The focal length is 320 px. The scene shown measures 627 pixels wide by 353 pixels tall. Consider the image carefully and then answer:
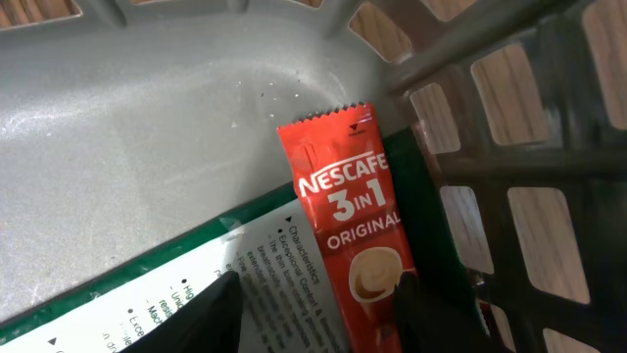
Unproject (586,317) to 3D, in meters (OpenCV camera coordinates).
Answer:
(0.058, 0.030, 0.067)

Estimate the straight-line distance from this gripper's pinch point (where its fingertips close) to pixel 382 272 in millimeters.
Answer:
22

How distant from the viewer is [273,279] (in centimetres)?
9.6

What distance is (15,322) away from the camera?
0.274 ft

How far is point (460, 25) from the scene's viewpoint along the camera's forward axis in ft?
0.236

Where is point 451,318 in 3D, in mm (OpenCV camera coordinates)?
(28, 29, 66)

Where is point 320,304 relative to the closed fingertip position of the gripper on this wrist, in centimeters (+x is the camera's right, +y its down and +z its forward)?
(0.2, 0.6, 0.4)

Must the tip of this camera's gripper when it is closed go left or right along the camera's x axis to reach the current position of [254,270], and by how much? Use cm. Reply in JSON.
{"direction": "left", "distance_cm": 1.8}

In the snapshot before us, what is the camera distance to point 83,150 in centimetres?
8.8

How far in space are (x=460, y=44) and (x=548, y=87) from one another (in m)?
0.022

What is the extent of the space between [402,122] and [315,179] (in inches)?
1.29

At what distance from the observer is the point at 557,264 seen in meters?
0.070

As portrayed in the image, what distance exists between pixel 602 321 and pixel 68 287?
12.8 cm

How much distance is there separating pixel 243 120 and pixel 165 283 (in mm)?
52

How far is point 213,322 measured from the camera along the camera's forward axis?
74 mm

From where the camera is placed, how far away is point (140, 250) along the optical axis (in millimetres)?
90

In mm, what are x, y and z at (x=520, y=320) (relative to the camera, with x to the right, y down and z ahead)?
(54, 38, 84)

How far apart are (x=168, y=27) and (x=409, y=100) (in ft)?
0.232

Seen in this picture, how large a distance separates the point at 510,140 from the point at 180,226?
3.50 inches

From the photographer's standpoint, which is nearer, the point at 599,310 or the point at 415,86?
the point at 599,310

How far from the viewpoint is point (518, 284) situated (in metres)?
0.081

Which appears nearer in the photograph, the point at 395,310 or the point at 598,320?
the point at 598,320

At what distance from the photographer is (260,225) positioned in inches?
3.78
